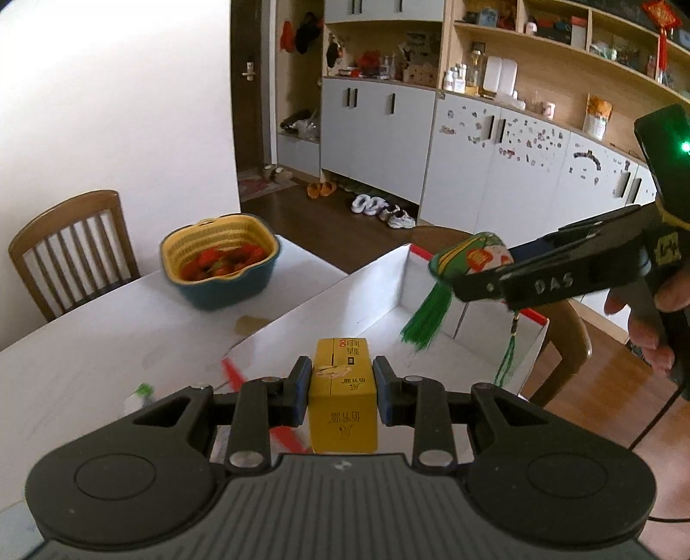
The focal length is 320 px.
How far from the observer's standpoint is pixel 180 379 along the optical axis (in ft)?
1.195

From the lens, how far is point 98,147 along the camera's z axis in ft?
2.598

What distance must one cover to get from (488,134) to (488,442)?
1924 mm

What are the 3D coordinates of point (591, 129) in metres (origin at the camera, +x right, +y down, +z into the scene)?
(1.421, -0.908, 1.264)

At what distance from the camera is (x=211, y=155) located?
3.795ft

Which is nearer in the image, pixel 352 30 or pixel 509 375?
pixel 509 375

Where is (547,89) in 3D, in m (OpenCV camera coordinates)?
(1.248, -1.205, 1.392)

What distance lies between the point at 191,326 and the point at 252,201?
2.291 meters

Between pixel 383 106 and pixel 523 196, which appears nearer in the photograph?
pixel 523 196

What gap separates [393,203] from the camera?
2351mm

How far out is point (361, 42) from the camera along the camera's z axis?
209.5cm

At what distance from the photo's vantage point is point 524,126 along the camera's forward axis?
1389 millimetres

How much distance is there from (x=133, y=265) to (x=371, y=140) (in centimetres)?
179.5

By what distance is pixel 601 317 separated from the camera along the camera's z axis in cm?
149.6

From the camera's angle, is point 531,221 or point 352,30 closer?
point 531,221

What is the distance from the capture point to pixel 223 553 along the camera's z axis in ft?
0.110

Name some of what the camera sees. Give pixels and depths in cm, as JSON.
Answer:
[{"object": "small yellow carton", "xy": [342, 390], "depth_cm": 12.6}, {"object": "white table", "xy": [86, 344], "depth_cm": 38.2}]

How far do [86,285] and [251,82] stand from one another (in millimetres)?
2492
